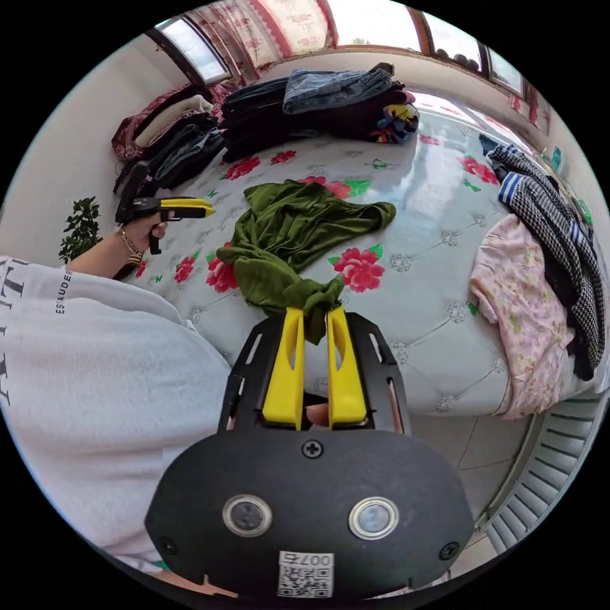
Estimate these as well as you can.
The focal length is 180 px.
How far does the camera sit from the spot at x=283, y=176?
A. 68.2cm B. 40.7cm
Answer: B.
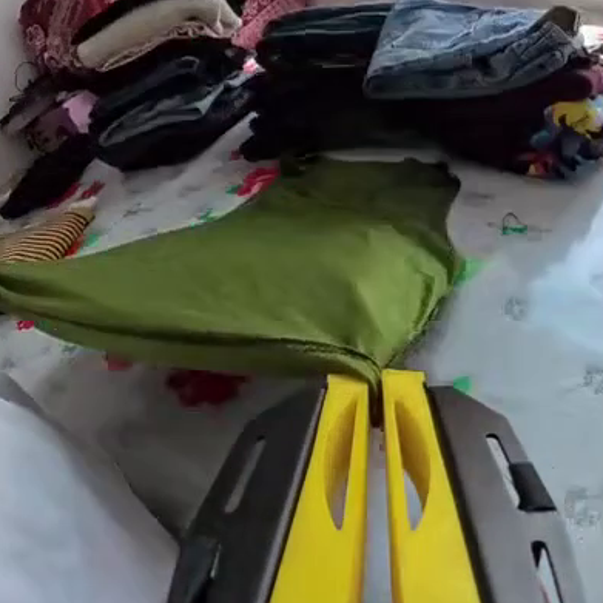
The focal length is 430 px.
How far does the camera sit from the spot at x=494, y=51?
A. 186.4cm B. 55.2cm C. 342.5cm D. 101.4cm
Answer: B.
